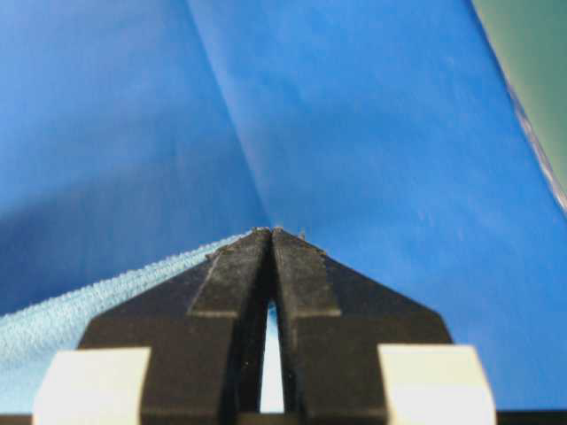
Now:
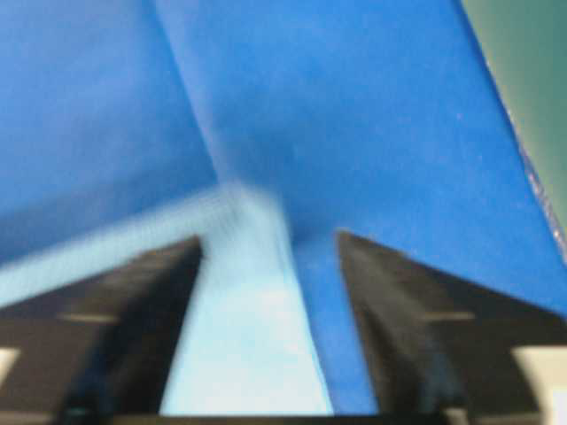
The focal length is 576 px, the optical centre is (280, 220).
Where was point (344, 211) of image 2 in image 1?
[347, 151]
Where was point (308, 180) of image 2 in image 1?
[314, 124]
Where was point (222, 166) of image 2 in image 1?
[234, 113]
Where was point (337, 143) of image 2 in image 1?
[340, 90]
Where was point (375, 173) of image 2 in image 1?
[375, 116]
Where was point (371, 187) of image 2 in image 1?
[372, 129]
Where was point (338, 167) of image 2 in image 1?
[341, 112]
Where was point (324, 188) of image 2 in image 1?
[329, 131]
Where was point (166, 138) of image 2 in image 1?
[181, 89]
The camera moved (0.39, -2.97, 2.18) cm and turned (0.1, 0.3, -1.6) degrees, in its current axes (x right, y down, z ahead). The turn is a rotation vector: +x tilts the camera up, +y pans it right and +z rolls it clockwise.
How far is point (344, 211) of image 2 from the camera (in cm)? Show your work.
Match in image 1: (347, 151)
Lens distortion: small
Corrected for the turn = (347, 151) rotated by (-0.1, -0.3, 1.6) degrees = (346, 154)
Shift in y = 154 − 211 = -57 px
Pixels from centre = 154 − 220 = -66 px
Depth = (focal length × move down − pixels from centre × move ahead) ÷ shift = (576 × (-2.97) − (-66) × 2.18) ÷ (-57) = (-1710.72 − (-143.88)) ÷ (-57) = -1566.84 ÷ (-57) = 27.5 cm
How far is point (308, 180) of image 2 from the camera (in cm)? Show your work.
Match in image 1: (314, 124)
Lens distortion: small
Corrected for the turn = (314, 124) rotated by (-0.1, -0.3, 1.6) degrees = (314, 126)
Shift in y = 126 − 180 = -54 px
Pixels from centre = 126 − 220 = -94 px
Depth = (focal length × move down − pixels from centre × move ahead) ÷ shift = (576 × (-2.97) − (-94) × 2.18) ÷ (-54) = (-1710.72 − (-204.92)) ÷ (-54) = -1505.8 ÷ (-54) = 27.9 cm
